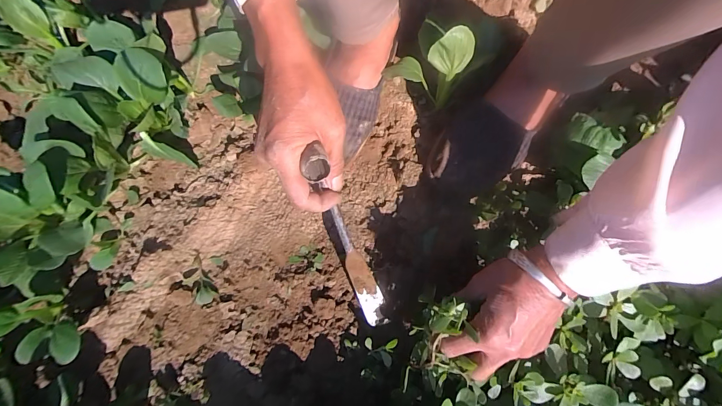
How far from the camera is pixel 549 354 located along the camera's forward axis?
30.9 centimetres

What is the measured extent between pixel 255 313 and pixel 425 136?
0.297 m

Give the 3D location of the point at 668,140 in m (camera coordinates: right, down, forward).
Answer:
(0.195, -0.039, 0.219)

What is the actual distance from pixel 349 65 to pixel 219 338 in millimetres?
348

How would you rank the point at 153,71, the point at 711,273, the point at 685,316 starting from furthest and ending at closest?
1. the point at 153,71
2. the point at 685,316
3. the point at 711,273

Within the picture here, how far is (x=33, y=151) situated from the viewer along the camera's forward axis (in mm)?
372

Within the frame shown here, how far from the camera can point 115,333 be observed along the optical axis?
38.6cm

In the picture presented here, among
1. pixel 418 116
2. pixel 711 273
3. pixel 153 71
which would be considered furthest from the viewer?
pixel 418 116

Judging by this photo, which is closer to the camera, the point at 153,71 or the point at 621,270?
the point at 621,270

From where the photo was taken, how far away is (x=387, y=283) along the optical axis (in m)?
0.399

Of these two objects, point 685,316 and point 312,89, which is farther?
point 685,316

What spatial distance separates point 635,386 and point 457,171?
0.254 meters

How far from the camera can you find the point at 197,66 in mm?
496

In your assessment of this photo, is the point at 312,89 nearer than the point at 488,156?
Yes

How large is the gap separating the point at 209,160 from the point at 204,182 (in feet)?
0.127

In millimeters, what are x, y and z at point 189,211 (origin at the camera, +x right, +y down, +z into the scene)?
(-215, 10, 431)

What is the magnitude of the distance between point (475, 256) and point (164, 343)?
1.214 feet

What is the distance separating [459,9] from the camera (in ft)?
1.657

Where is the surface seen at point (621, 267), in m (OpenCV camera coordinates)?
(0.185, 0.046, 0.245)

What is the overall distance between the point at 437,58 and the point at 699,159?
24.6 centimetres

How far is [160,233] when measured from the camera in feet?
1.400

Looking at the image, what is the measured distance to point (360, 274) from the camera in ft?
1.174

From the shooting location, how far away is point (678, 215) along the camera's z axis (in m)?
0.213
